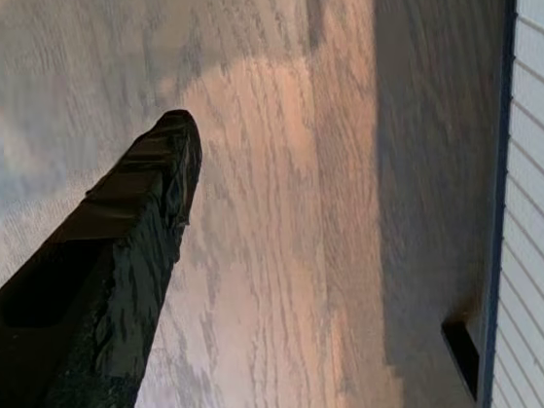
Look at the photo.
- camera-to-point at (121, 357) distance: 91mm.
- far object the point at (44, 73) vs the point at (190, 158): The point at (44, 73).
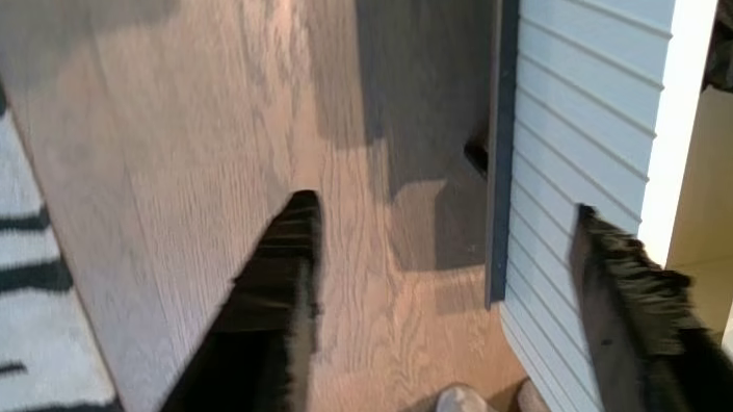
- camera-to-point at (339, 297) distance: 785mm.
- far object the point at (544, 303) vs the point at (193, 84): The point at (193, 84).
